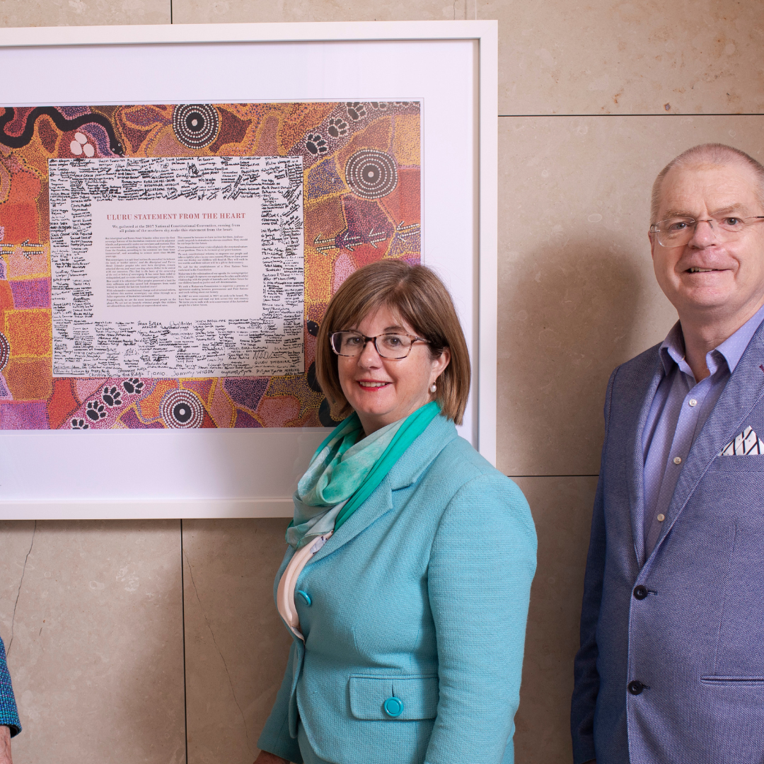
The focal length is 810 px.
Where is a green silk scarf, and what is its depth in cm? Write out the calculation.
Location: (349, 472)
Endpoints: (285, 536), (434, 401)
Size in pixels = √((434 - 285)² + (536 - 401)²) = 201 px
Real size ≈ 23.3 cm
Distance from the camera = focal length × real size / size in pixels = 810 × 23.3 / 201 = 93.9 cm
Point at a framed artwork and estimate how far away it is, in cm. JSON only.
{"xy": [160, 240], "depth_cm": 113.2}
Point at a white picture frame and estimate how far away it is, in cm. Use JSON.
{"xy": [175, 80], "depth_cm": 111.7}
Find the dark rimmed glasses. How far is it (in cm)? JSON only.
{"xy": [688, 226], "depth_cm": 92.0}
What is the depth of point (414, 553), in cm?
85.8
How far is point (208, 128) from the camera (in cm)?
112.1
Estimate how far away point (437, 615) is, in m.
0.840
